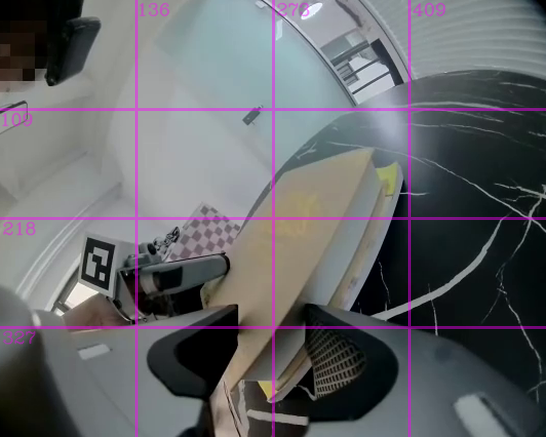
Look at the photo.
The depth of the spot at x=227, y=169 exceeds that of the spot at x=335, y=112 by 1.3 ft.
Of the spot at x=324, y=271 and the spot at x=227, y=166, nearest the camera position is the spot at x=324, y=271.
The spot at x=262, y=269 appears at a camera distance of 0.4 ft.
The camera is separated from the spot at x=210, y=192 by 6.0 ft.
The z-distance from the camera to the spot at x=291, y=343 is 0.3 ft.
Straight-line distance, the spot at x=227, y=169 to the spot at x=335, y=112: 4.0 ft.
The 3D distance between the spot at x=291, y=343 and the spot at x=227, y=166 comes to 5.7 ft.
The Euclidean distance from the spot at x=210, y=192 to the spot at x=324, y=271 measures 6.4 ft.
